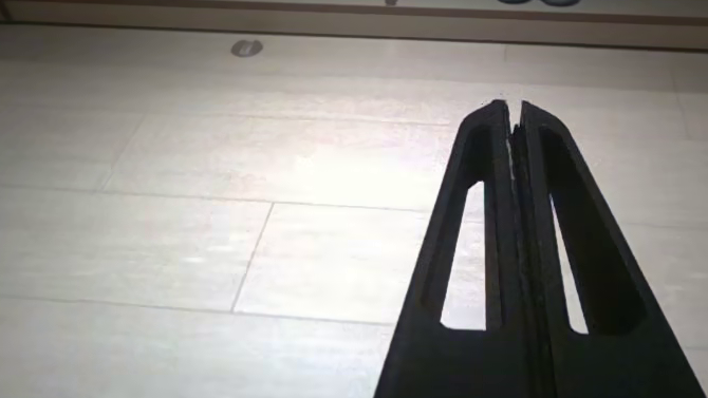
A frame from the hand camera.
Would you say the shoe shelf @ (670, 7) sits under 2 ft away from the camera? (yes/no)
No.
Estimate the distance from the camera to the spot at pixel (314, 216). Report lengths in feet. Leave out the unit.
3.4
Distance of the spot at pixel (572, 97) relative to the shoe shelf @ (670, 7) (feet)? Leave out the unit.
0.9
